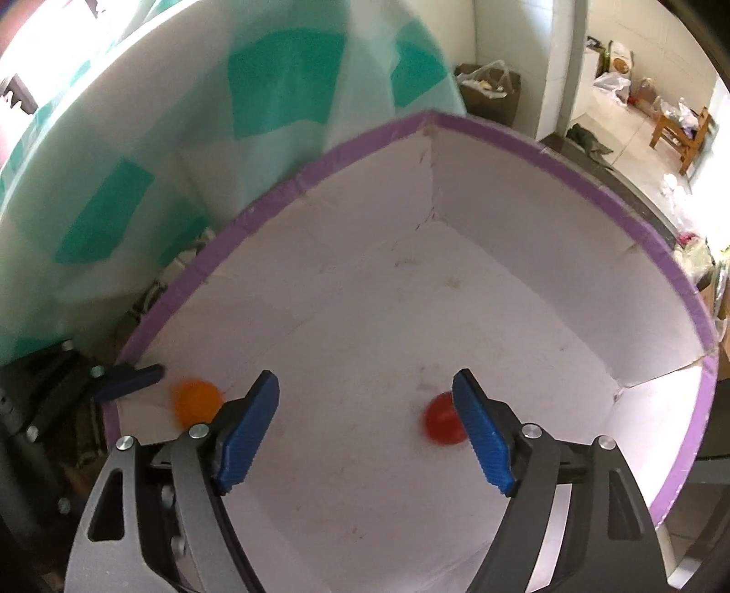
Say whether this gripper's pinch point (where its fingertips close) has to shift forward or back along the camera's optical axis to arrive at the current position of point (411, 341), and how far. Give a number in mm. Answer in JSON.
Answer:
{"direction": "forward", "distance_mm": 86}

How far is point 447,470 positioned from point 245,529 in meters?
0.19

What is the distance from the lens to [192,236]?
18.2cm

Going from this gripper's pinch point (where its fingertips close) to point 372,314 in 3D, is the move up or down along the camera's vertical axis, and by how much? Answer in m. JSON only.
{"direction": "up", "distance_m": 0.026}

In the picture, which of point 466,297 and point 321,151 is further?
point 466,297

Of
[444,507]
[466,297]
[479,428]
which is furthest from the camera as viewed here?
[466,297]

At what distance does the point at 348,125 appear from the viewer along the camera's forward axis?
0.449 feet

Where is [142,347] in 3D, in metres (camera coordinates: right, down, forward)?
(-0.144, 0.029, 0.135)

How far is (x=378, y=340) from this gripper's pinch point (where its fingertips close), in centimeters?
9.2

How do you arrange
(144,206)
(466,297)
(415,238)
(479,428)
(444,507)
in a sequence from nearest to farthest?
(479,428) → (144,206) → (444,507) → (466,297) → (415,238)

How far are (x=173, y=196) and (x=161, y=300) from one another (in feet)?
0.22

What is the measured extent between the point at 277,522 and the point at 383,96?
316 mm

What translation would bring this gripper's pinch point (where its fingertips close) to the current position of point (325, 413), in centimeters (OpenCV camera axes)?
(-3.3, 5.0, 7.7)

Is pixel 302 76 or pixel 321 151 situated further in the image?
pixel 321 151

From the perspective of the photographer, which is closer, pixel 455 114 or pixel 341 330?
pixel 455 114

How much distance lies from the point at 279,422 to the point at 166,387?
0.10 meters

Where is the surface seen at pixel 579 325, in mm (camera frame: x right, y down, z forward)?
(172, 18, 179)

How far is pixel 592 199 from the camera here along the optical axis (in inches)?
4.53

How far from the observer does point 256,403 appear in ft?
0.29

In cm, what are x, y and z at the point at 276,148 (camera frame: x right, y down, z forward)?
(-5.0, -8.4, 13.2)

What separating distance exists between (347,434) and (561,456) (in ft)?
0.54

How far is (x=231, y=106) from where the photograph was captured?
0.332 feet

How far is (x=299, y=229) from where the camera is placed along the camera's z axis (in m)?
0.17

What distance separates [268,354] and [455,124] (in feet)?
0.76

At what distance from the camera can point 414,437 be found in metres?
0.19

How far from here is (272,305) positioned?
8.01 inches

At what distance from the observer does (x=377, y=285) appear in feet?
0.79
